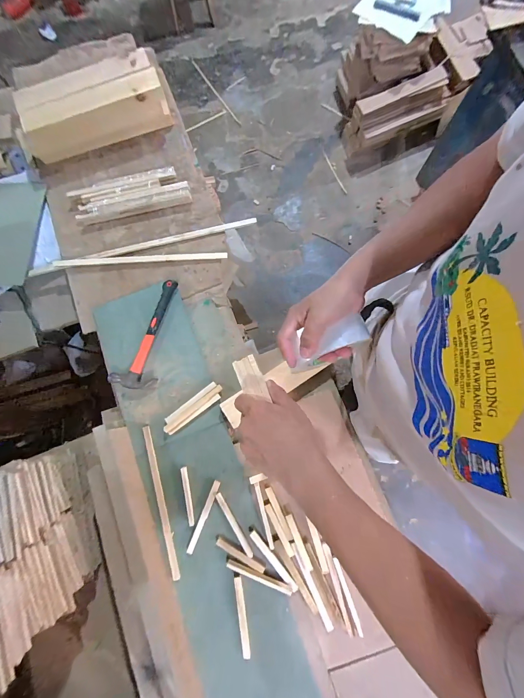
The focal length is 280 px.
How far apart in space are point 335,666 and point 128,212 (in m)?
1.088

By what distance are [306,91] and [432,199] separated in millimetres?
1934

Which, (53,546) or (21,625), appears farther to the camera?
(53,546)

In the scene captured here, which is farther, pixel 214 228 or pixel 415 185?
pixel 415 185

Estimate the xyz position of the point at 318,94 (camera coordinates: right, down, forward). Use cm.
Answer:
(34.0, -152.3, 166.1)

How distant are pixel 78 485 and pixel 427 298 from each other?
78.5 cm

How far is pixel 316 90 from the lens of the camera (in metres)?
1.661

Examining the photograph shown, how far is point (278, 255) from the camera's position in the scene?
4.962 ft

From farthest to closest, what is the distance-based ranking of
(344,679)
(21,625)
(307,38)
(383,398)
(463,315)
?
(307,38), (344,679), (21,625), (383,398), (463,315)

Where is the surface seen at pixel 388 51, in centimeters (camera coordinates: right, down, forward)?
(56.6, -133.3, 124.0)

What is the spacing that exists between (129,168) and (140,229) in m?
0.179

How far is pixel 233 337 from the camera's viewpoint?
0.665 meters

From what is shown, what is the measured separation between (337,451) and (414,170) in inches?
65.99

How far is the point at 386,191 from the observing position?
1.536 m

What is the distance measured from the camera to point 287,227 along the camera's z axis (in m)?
1.540

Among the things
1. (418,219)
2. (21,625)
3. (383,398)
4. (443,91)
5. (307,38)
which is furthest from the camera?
(307,38)

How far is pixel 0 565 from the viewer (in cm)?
42.9

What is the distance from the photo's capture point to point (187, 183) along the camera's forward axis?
717 mm

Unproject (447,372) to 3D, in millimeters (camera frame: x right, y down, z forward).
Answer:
(164, 21, 246)

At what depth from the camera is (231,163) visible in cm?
164.0

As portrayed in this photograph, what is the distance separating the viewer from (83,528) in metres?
0.596

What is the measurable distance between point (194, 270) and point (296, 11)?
2.257 m

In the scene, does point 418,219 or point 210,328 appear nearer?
point 418,219
